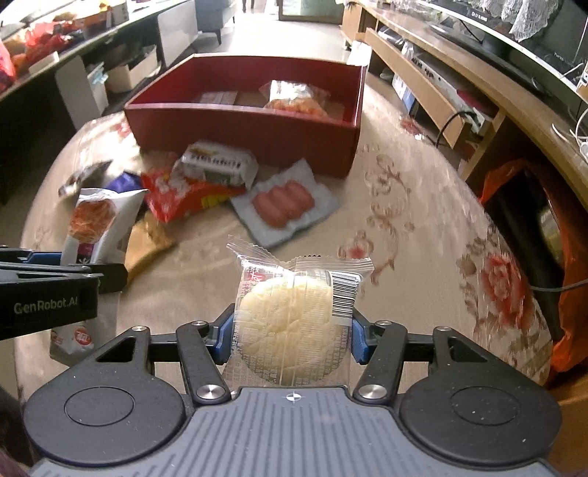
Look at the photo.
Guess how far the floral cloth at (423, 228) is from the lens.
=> 10.0 inches
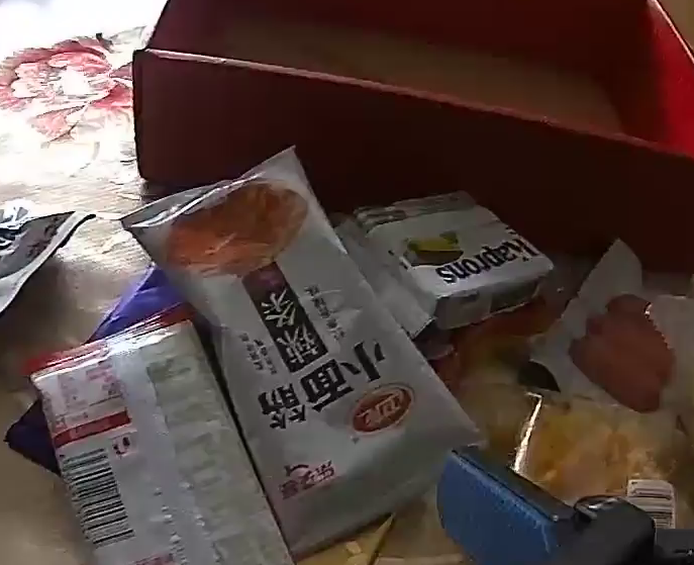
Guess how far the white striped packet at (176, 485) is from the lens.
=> 8.4 inches
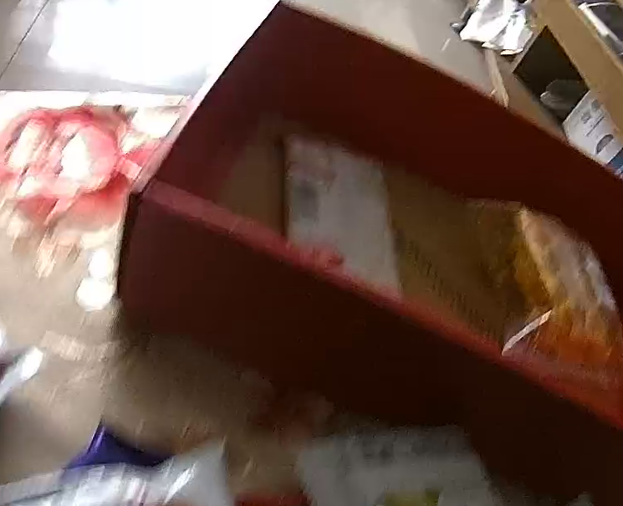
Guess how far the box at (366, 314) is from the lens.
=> 7.9 inches
